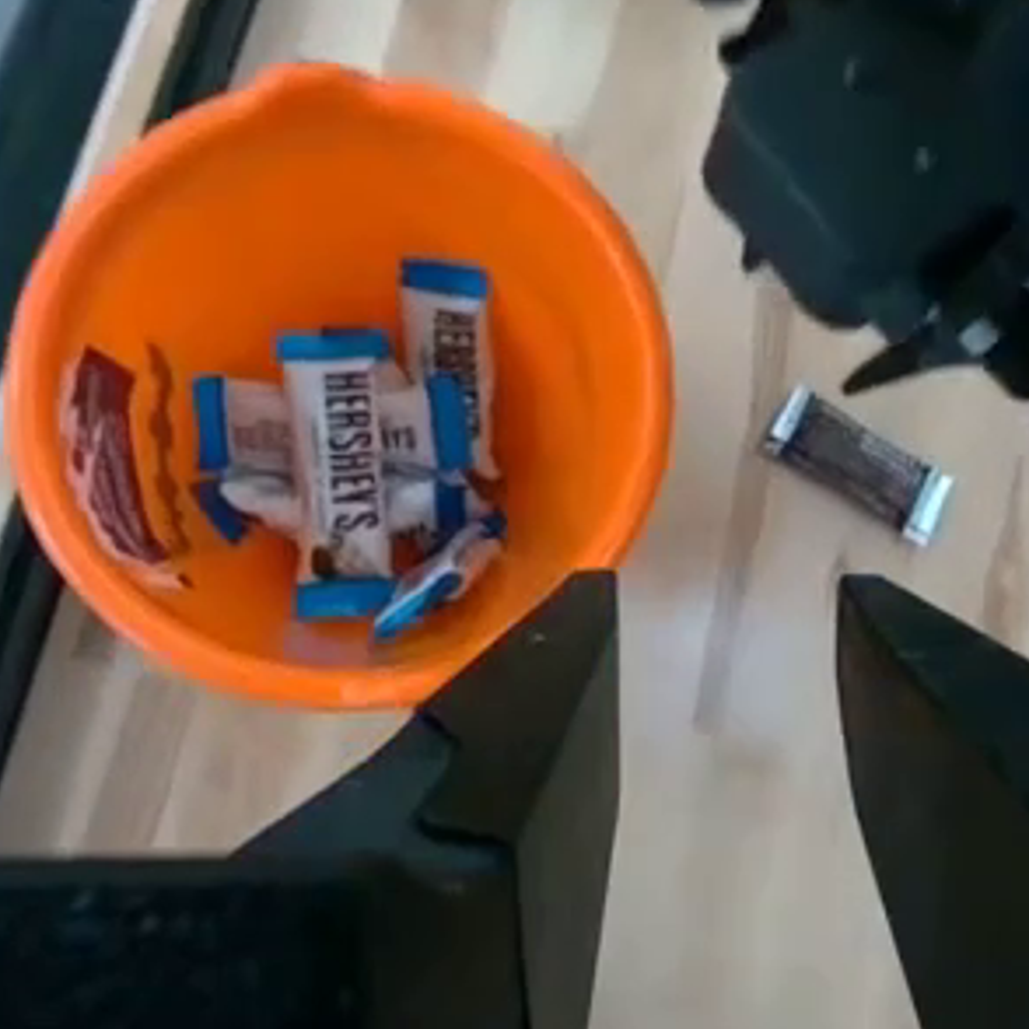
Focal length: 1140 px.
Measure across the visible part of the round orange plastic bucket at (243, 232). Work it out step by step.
True size ≈ 16.7 cm
Opposite edges: (65, 572), (597, 197)
Size in pixels = sqrt((597 - 65)^2 + (572 - 197)^2) = 651 px
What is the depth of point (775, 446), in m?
0.449
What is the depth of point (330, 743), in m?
0.401
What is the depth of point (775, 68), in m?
0.202
